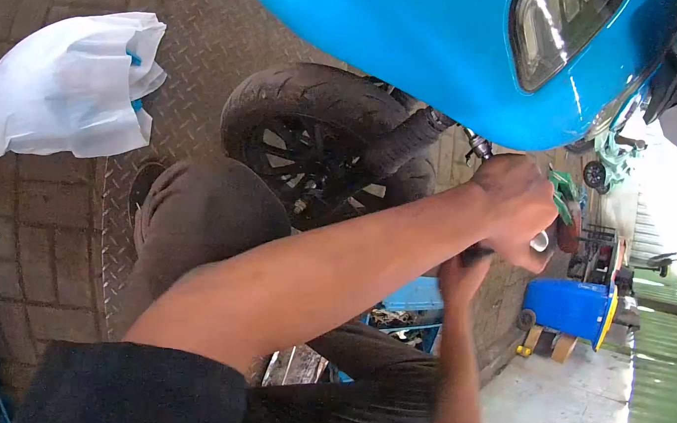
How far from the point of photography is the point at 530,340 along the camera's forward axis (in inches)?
73.31

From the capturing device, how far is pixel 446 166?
559 millimetres

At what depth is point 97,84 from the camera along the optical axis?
0.336 meters

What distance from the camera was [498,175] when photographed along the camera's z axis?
0.905 ft

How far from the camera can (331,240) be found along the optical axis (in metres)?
0.202

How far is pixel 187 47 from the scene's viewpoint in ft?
1.807

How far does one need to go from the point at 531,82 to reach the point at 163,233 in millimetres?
290

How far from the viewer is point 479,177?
283 mm

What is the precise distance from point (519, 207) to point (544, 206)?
37 mm

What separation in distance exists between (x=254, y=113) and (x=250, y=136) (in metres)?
0.071

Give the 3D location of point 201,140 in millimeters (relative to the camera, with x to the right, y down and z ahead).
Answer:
(-310, -159, 630)

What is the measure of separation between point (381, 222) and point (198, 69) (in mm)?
601

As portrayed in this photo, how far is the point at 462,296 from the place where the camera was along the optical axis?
0.425 meters

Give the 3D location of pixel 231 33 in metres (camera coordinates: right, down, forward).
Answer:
(-0.250, -0.427, 0.608)

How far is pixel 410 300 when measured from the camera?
908 mm

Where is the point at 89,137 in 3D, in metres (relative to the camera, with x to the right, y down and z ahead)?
(-0.439, -0.124, 0.395)
